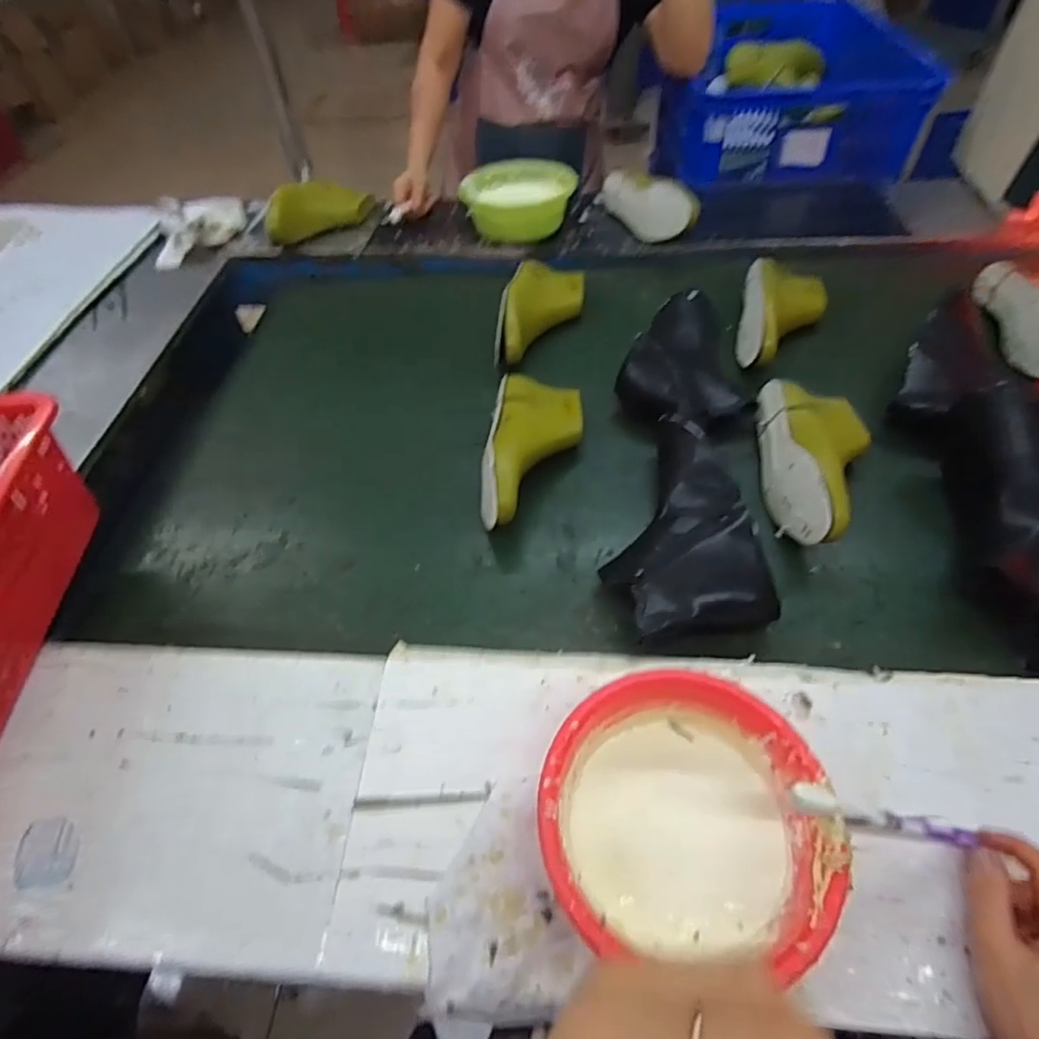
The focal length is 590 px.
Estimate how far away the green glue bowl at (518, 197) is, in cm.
105.1
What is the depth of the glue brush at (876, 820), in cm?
39.2
